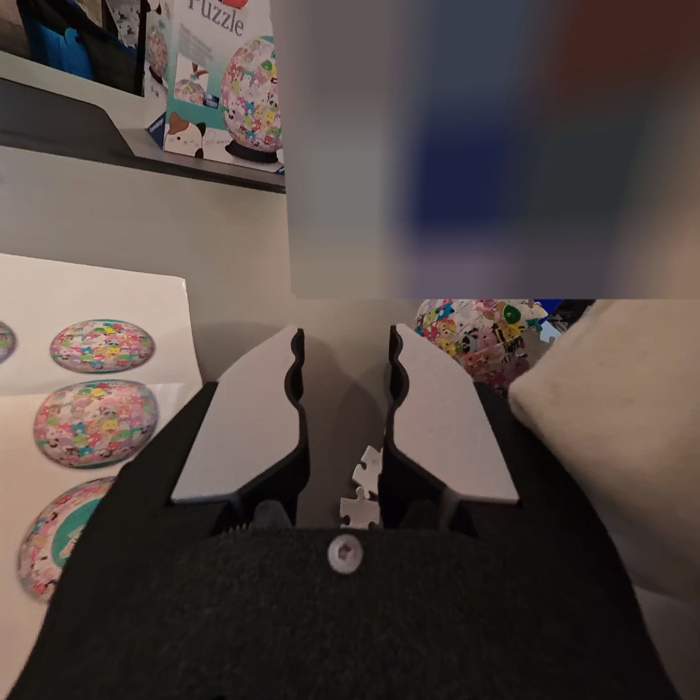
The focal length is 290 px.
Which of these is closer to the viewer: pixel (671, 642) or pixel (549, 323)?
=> Pixel (671, 642) is nearer the lens.
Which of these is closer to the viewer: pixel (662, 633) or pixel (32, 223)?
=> Pixel (32, 223) is nearer the lens.
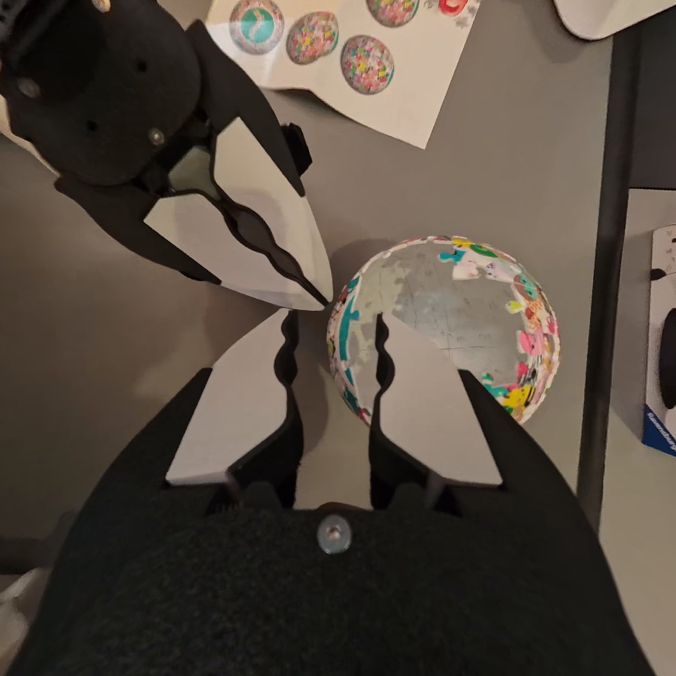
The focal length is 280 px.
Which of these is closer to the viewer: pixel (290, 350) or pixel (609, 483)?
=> Pixel (290, 350) is nearer the lens.
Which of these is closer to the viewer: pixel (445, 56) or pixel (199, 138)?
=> Pixel (199, 138) is nearer the lens.
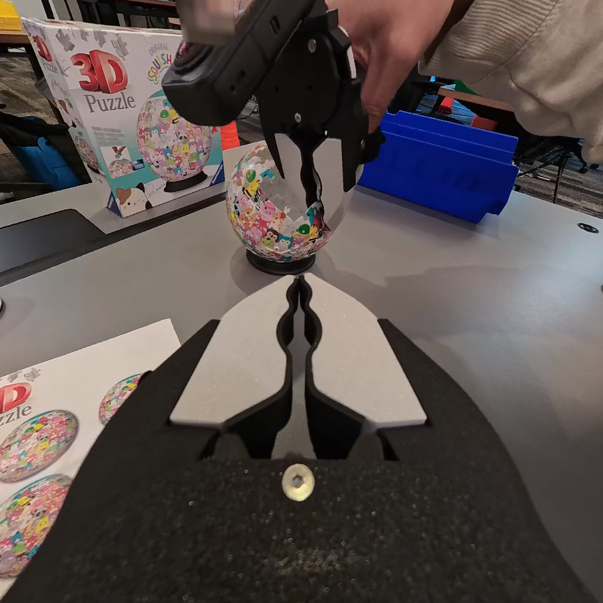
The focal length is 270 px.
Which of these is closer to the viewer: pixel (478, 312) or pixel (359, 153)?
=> Pixel (359, 153) is nearer the lens.
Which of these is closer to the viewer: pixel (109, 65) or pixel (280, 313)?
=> Pixel (280, 313) is nearer the lens.
